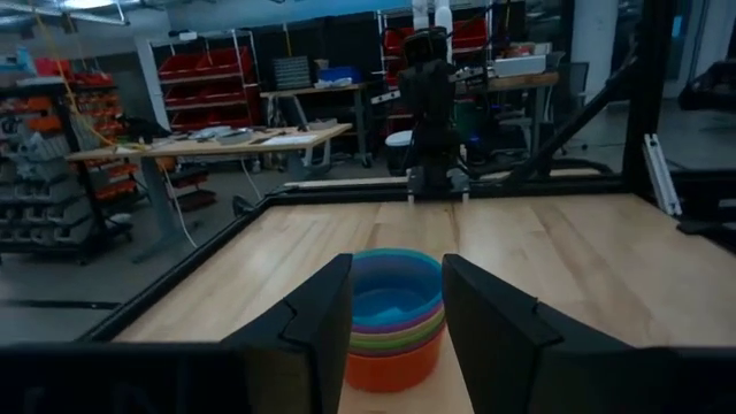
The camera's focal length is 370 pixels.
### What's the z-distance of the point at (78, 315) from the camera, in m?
The point at (78, 315) sits about 2.151 m away.

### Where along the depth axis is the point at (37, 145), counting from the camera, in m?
About 2.517 m.

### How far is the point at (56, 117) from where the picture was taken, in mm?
Roughly 2637 mm.

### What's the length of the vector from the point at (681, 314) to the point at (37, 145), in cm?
That's roughly 340.9 cm.

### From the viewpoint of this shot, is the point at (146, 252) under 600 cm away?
yes

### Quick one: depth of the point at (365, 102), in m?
Roughly 4.461 m from the viewpoint.

